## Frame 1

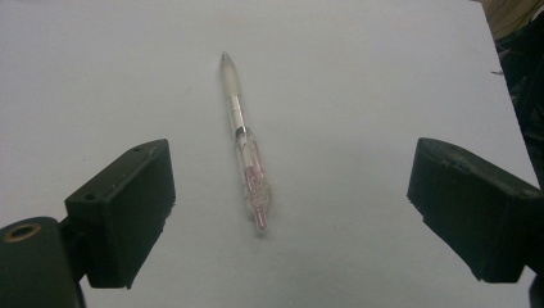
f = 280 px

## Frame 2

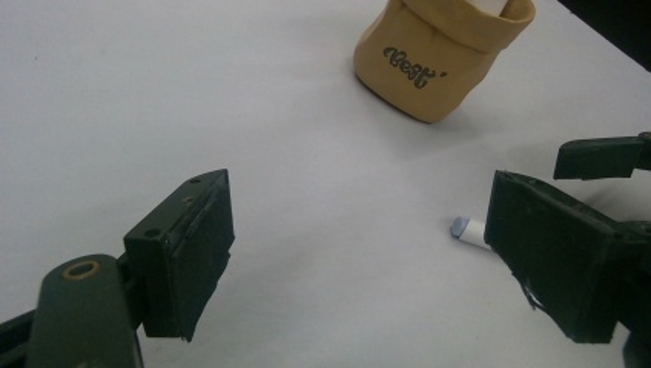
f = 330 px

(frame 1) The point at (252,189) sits 16.0 cm from the camera.
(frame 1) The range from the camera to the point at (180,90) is 20.5 cm.
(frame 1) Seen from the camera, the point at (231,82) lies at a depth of 21.1 cm.
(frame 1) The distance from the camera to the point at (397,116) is 20.2 cm.
